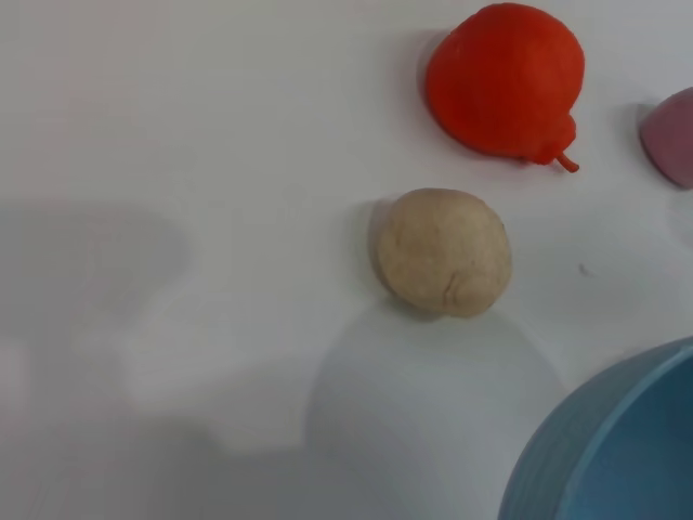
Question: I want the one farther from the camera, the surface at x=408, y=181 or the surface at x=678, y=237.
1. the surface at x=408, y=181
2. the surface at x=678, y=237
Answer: 2.

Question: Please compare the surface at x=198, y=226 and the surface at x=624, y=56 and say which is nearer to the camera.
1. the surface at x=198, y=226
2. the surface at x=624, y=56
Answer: 1.

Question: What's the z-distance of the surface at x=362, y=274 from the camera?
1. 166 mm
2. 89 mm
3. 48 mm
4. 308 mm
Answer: 4.

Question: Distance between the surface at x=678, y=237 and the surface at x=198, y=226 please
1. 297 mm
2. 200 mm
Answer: 1.

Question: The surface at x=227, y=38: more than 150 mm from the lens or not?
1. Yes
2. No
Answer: 1.

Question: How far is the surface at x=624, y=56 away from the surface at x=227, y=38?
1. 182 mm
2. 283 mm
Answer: 2.

